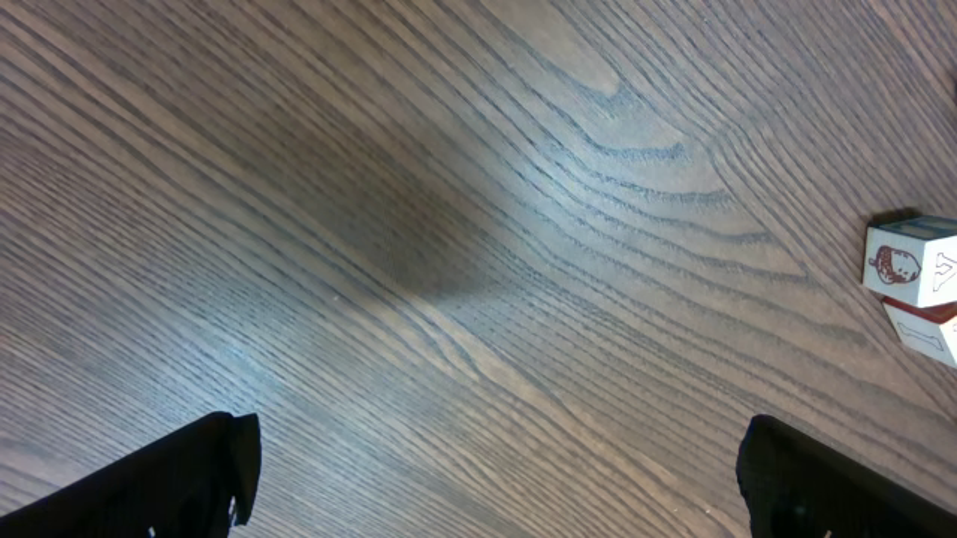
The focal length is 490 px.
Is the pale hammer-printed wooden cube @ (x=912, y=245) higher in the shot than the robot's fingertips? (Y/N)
Y

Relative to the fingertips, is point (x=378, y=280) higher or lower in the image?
higher

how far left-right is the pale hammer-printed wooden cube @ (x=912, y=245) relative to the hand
right 18.6 centimeters

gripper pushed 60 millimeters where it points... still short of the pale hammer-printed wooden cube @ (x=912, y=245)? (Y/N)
Y

